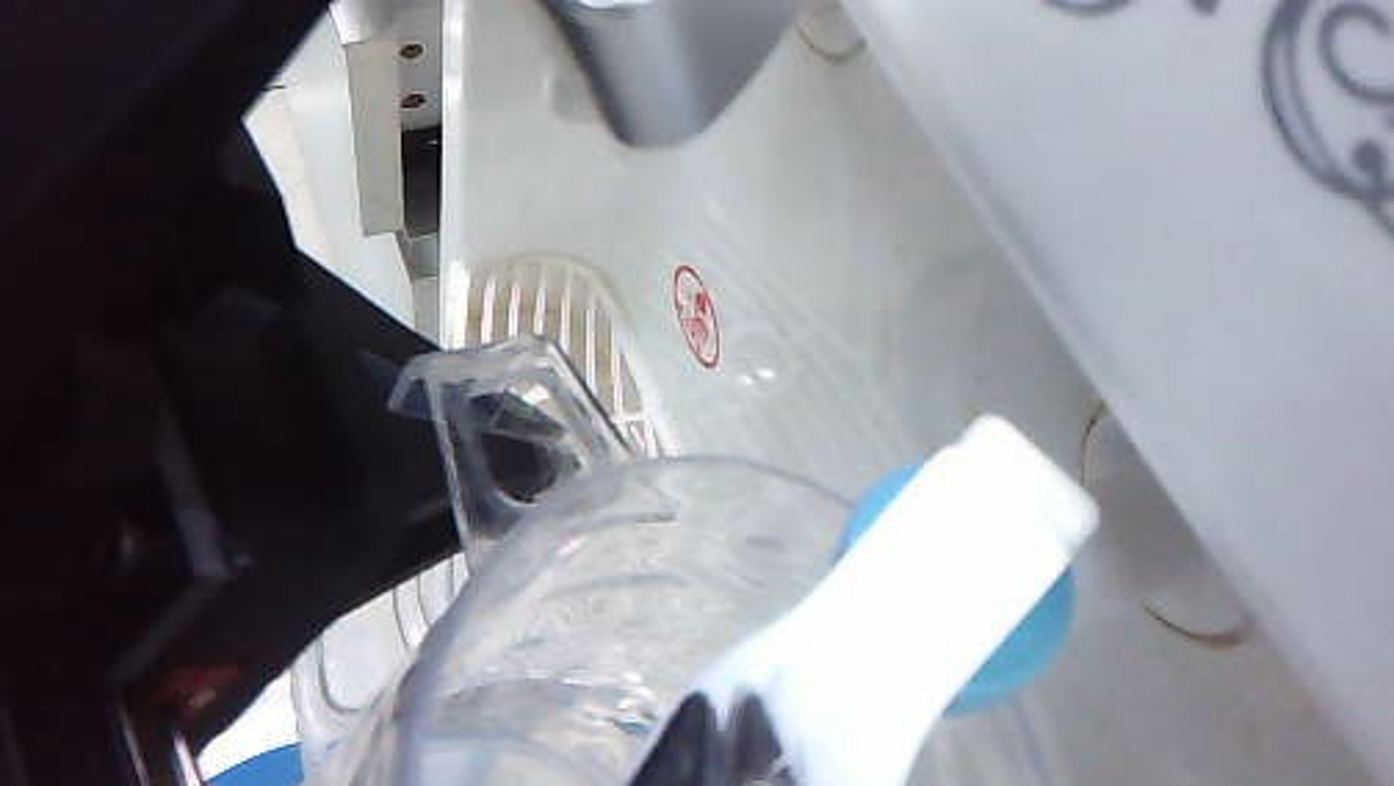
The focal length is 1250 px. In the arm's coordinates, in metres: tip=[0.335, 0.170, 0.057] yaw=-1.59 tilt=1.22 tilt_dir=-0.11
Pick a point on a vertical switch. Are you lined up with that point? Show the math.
Vertical switch: at (897, 621)
Spot straight below the gripper: (711, 707)
Error right in the image ≈ 0.014 m
Error up in the image ≈ 0.007 m
Image right, in the arm's axes = (cos(yaw), sin(yaw)) = (cos(-1.59), sin(-1.59)) = (-0.019, -1.000)
Image up, in the arm's axes = (-sin(yaw), cos(yaw)) = (1.000, -0.019)
Move = error right · image right + error up · image up = 0.014 · (-0.019, -1.000) + 0.007 · (1.000, -0.019) = (0.007, -0.014) m
New position = tip + move = (0.335, 0.170) + (0.007, -0.014) = (0.342, 0.156) m
Distance to move = √(0.007² + (-0.014)²) = 0.016 m
Lined up (within 0.02 m)? 0.016 < 0.02, so yes
